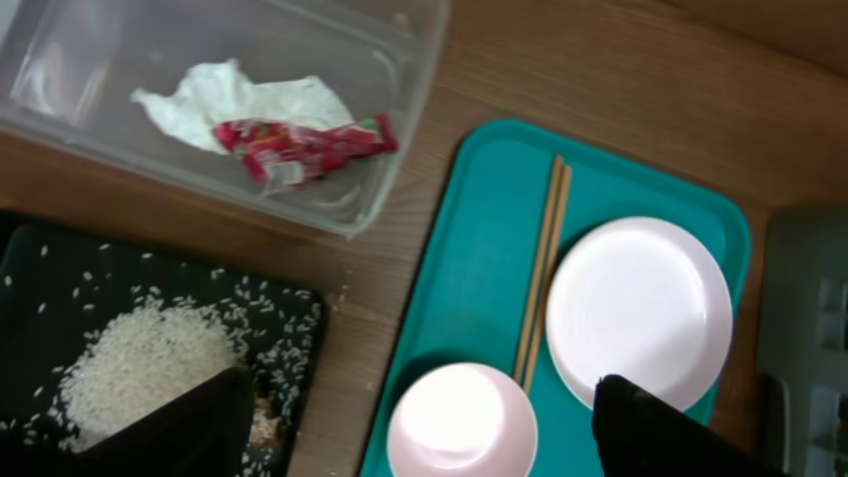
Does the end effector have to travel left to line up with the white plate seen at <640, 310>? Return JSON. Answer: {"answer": false}
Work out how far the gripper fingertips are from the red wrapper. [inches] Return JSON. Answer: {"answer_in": 10.4}
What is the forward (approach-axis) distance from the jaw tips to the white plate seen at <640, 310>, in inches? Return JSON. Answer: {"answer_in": 10.5}
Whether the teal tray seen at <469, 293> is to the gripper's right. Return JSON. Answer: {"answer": true}
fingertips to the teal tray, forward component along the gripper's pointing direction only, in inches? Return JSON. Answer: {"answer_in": 10.1}
